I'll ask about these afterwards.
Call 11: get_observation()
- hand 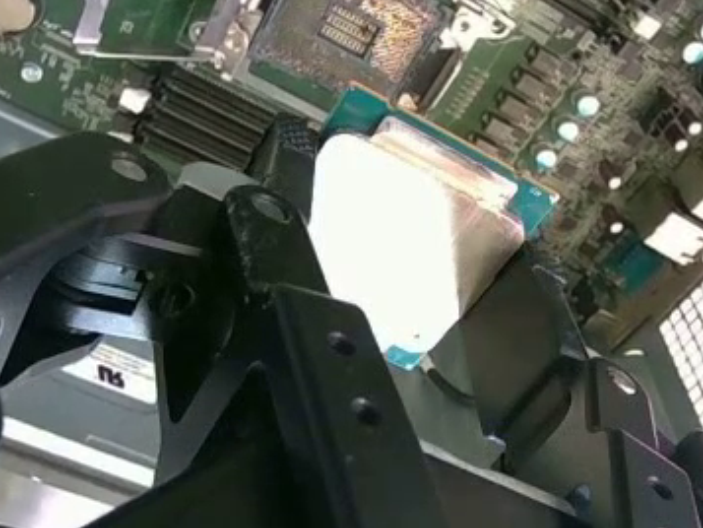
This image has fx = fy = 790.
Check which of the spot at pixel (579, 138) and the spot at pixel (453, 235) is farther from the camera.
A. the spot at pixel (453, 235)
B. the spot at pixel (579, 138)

B

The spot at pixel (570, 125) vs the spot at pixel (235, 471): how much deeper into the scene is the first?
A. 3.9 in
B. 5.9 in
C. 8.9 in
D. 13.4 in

C

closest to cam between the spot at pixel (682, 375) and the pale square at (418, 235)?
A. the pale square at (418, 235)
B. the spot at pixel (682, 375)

A

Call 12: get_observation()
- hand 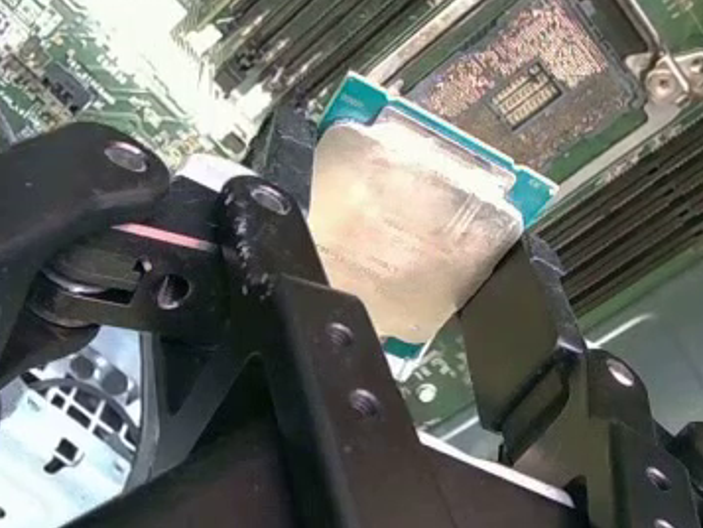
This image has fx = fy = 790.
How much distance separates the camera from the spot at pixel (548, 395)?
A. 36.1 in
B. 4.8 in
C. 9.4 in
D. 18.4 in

B

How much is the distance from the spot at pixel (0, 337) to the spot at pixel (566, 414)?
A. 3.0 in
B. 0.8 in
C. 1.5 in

A

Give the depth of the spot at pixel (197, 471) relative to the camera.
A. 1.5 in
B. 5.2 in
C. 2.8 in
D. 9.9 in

C

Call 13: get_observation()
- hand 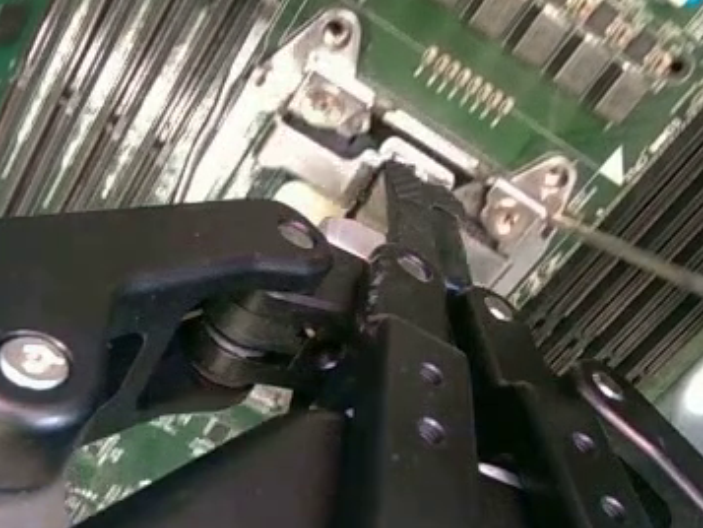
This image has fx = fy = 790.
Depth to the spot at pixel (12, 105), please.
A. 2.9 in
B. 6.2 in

B

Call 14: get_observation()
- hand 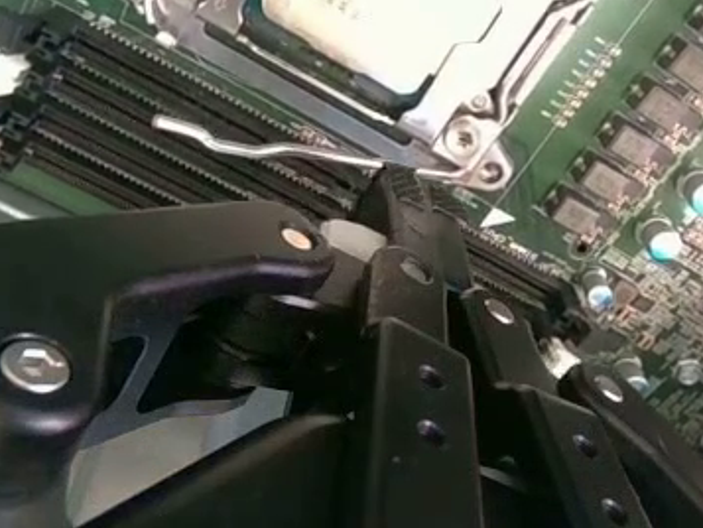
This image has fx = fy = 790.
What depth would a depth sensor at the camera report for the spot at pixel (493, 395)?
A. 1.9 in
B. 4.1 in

B

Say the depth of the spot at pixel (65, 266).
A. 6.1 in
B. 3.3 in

B

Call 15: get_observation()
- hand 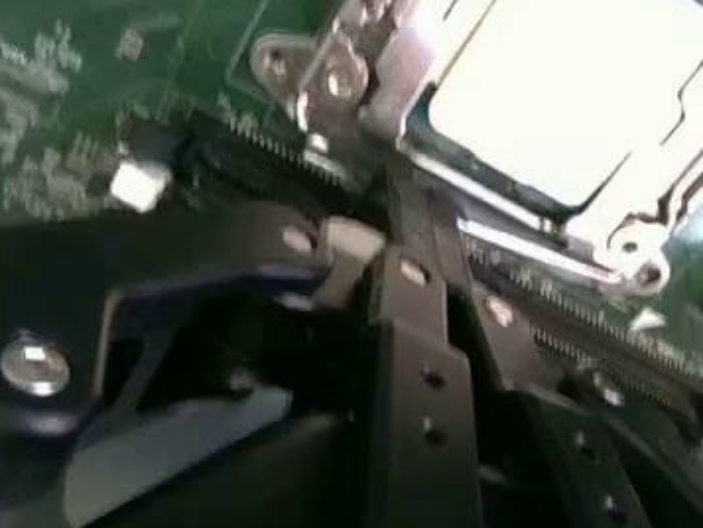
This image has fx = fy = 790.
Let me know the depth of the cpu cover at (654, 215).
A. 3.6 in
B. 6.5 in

B

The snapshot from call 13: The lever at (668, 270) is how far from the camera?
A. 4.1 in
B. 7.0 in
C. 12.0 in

B

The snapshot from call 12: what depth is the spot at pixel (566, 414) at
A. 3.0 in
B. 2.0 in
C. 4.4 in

C

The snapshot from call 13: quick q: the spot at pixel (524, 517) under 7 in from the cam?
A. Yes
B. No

A

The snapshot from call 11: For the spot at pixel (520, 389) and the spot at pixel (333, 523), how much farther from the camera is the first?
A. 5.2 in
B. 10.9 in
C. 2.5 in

C

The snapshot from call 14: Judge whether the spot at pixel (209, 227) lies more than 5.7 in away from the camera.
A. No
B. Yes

A

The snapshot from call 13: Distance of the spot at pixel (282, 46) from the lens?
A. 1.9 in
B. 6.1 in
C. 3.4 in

B

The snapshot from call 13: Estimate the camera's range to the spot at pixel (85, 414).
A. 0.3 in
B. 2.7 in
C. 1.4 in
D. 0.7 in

B

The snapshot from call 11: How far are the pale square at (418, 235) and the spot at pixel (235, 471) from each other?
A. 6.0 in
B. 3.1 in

B

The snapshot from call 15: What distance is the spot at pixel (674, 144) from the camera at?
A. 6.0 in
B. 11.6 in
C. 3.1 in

A

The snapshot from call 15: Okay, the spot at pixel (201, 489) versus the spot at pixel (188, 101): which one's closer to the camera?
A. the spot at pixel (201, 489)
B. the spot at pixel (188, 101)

A

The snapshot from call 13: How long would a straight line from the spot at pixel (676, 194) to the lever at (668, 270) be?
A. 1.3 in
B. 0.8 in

B

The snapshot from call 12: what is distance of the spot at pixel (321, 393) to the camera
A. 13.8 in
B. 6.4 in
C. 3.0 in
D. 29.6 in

C

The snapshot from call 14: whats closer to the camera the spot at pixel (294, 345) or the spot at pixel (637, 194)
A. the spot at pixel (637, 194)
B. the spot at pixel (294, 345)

B

